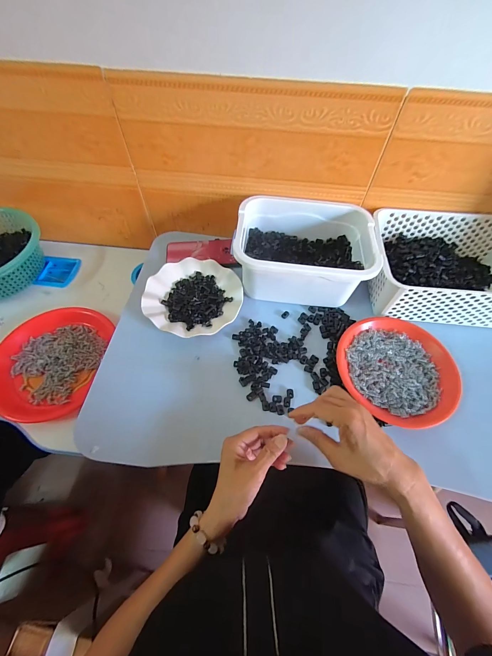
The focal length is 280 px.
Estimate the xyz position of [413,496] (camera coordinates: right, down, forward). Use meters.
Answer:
(0.180, 0.181, 0.297)

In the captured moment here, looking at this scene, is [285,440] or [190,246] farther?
[190,246]

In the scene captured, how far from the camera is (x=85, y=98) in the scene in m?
0.437

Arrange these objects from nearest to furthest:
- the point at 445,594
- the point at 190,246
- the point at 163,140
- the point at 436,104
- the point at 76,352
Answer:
the point at 445,594
the point at 436,104
the point at 163,140
the point at 76,352
the point at 190,246

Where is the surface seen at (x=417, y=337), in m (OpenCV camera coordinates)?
(0.310, 0.016, 0.500)

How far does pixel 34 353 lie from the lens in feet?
1.755

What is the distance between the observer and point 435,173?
48.5 cm

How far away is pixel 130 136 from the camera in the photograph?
0.482 meters

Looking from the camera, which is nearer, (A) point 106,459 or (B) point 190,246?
(A) point 106,459

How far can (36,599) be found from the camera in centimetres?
59.8

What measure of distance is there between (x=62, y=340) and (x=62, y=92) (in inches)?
16.41

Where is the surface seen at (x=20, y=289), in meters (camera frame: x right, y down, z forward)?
(-0.491, -0.084, 0.602)

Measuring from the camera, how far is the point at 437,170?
1.571 feet

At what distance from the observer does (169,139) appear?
476 millimetres

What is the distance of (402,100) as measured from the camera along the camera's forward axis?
0.405 meters

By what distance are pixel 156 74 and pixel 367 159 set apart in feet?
1.167

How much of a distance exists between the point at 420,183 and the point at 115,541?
1.199 metres

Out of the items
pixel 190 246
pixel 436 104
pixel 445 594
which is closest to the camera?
pixel 445 594

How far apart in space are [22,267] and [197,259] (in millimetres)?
364

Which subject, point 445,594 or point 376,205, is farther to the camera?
point 376,205

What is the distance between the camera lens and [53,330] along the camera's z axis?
56.1 centimetres

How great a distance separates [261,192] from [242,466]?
0.486 m

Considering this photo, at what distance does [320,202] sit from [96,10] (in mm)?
1157
